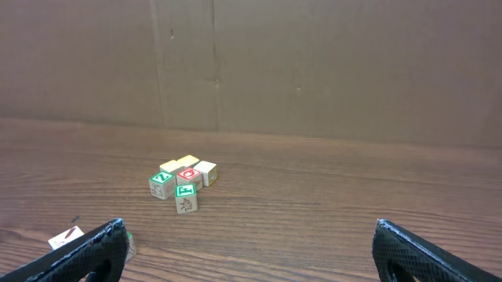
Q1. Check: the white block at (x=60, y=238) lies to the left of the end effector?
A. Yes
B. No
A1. A

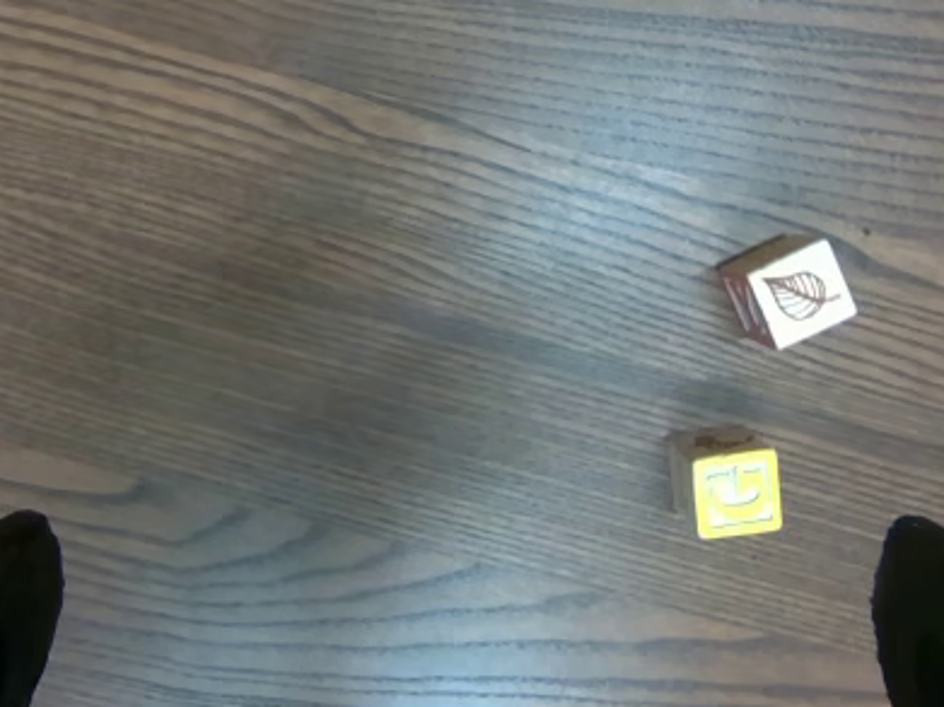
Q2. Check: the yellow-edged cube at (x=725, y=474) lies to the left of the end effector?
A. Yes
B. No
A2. B

